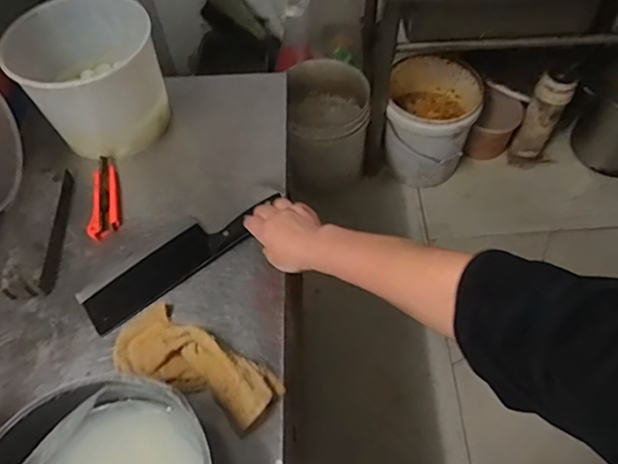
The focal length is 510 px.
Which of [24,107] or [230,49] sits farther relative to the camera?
[230,49]

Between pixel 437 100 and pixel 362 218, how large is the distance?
481 millimetres

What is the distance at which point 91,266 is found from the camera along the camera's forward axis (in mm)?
749

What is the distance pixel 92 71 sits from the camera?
35.42 inches

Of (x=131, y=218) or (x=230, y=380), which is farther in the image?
(x=131, y=218)

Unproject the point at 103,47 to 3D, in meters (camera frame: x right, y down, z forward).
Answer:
(-0.340, -0.309, 0.856)

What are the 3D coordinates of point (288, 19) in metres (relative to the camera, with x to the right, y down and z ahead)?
(-0.065, -0.686, 1.611)

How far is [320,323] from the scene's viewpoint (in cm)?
145.3

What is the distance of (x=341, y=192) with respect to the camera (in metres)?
1.735

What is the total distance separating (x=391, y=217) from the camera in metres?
1.836

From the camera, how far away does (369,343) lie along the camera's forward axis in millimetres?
1513

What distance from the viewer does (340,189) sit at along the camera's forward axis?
5.664 ft

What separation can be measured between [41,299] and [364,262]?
46.5cm

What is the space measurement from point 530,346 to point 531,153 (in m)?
1.579

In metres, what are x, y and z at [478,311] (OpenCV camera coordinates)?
(0.129, 0.059, 0.387)

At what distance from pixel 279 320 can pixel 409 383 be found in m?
0.955

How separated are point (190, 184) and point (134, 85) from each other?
6.83 inches

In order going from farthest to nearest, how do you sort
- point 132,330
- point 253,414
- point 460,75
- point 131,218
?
1. point 460,75
2. point 131,218
3. point 132,330
4. point 253,414

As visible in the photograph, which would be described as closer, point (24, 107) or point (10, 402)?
point (10, 402)

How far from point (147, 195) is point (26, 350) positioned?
0.262m

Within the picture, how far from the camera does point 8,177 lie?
0.807 metres

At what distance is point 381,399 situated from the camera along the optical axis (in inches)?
58.21

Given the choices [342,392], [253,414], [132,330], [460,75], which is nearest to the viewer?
[253,414]
